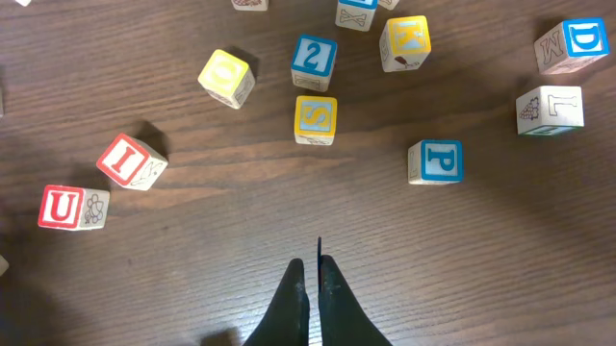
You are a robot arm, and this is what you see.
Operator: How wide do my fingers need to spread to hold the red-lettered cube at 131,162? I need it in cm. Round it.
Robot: Approximately 4 cm.
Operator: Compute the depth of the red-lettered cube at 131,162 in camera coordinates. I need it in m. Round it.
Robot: It's roughly 0.22 m from the lens.
